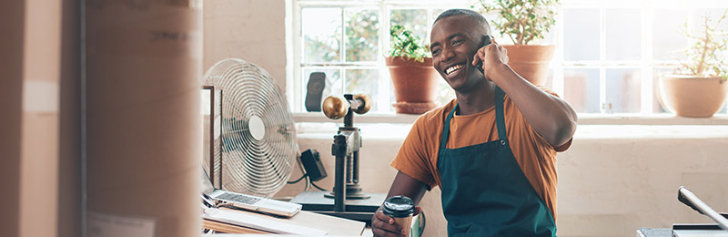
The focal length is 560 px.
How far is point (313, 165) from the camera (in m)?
2.39
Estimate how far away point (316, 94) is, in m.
2.71
